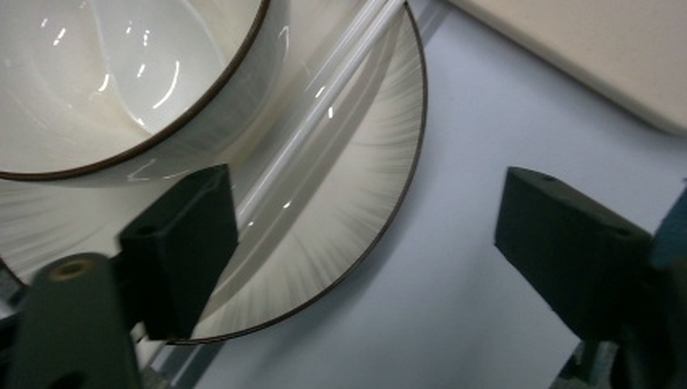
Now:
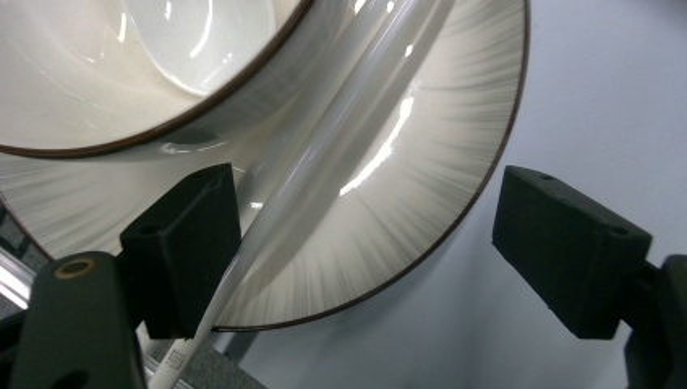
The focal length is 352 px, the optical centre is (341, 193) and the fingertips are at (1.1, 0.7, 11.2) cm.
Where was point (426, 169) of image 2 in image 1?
[349, 211]
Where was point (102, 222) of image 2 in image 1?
[63, 242]
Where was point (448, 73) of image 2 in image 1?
[374, 132]
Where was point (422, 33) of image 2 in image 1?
[361, 97]
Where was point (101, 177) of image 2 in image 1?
[66, 201]
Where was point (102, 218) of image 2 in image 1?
[62, 239]
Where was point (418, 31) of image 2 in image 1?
[358, 95]
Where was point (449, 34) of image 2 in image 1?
[380, 99]
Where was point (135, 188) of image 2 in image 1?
[97, 214]
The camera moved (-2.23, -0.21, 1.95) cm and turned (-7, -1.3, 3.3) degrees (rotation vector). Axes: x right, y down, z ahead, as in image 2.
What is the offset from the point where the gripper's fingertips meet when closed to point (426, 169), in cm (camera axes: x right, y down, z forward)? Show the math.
In image 1: (349, 211)
Lens distortion: small
With the camera's turn undone = (349, 211) rotated by (7, 1.3, -3.3) degrees = (357, 167)
Shift in x = 357 − 426 = -69 px
Pixels from centre = 357 − 341 = 16 px
Depth = (focal length × move right − pixels from centre × move ahead) / shift = (352 × (-2.23) − 16 × 1.95) / (-69) = (-784.96 − 31.2) / (-69) = -816.16 / (-69) = 11.8 cm
Right of the camera = (x − centre x) × depth / focal length = (426 − 341) × 11.8 / 352 = 2.8 cm
Down from the camera = (y − centre y) × depth / focal length = (169 − 193) × 11.8 / 352 = -0.8 cm
From the fingertips = (right, down, depth) − fingertips = (2.8, -0.8, 11.8) − (1.1, 0.7, 11.2) = (1.7, -1.5, 0.6) cm
Would the fingertips close on that exact spot? maybe
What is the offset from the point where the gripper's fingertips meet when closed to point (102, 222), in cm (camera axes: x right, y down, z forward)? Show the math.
In image 1: (63, 242)
Lens distortion: small
With the camera's turn undone = (63, 242) rotated by (7, 1.3, -3.3) degrees = (81, 213)
Shift in x = 81 − 102 = -21 px
Pixels from centre = 81 − 341 = -260 px
Depth = (focal length × move right − pixels from centre × move ahead) / shift = (352 × (-2.23) − (-260) × 1.95) / (-21) = (-784.96 − (-507)) / (-21) = -277.96 / (-21) = 13.2 cm
Right of the camera = (x − centre x) × depth / focal length = (102 − 341) × 13.2 / 352 = -9.0 cm
Down from the camera = (y − centre y) × depth / focal length = (222 − 193) × 13.2 / 352 = 1.1 cm
From the fingertips = (right, down, depth) − fingertips = (-9.0, 1.1, 13.2) − (1.1, 0.7, 11.2) = (-10.1, 0.4, 2.0) cm
Would the fingertips close on that exact spot? no
